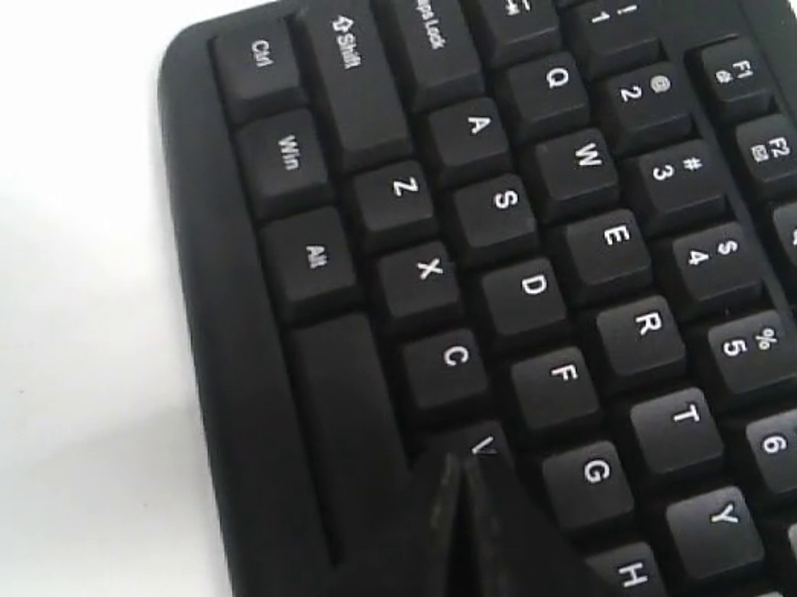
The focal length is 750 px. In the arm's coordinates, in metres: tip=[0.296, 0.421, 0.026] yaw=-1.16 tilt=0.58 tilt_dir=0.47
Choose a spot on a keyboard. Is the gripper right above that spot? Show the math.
Keyboard: pixel (582, 240)
Spot straight below the gripper: (461, 541)
Gap right in the image ~ 0.023 m
Gap up in the image ~ 0.059 m
Image right, in the arm's axes = (cos(yaw), sin(yaw)) = (cos(-1.16), sin(-1.16)) = (0.399, -0.917)
Image up, in the arm's axes = (-sin(yaw), cos(yaw)) = (0.917, 0.399)
Move = gap right * image right + gap up * image up = 0.023 * (0.399, -0.917) + 0.059 * (0.917, 0.399) = (0.063, 0.002) m
Target = tip + move = (0.296, 0.421) + (0.063, 0.002) = (0.359, 0.423) m
Distance to move = sqrt(0.063**2 + 0.002**2) = 0.063 m
Lined up (within 0.02 m)? 0.063 >= 0.02, so no
